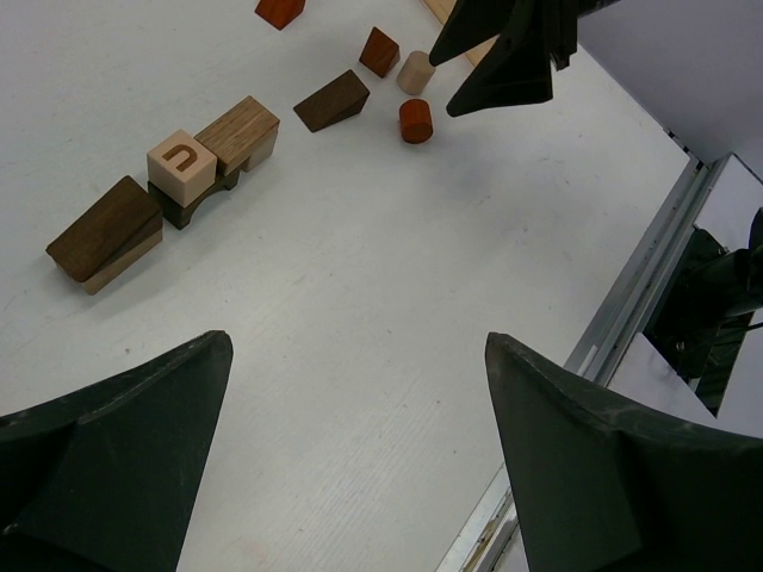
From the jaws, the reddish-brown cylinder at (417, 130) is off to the right as seen in the photo.
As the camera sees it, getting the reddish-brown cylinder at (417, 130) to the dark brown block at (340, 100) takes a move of 3 inches to the left, 1 inch up and 1 inch back.
